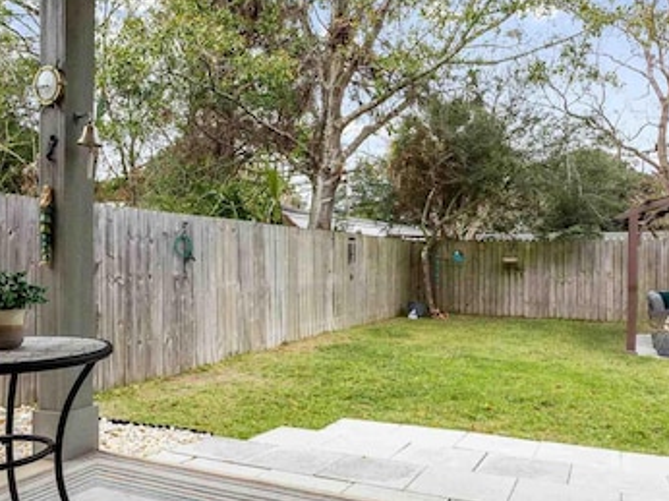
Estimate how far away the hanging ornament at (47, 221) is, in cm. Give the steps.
Endpoints: (46, 185), (46, 265)
Physical span ≈ 39.9 cm
Apparent span = 265 - 185 = 80 px
Focal length ≈ 610 px
Depth = focal length × physical span / apparent span = 610 × 39.9 / 80 = 304.2 cm
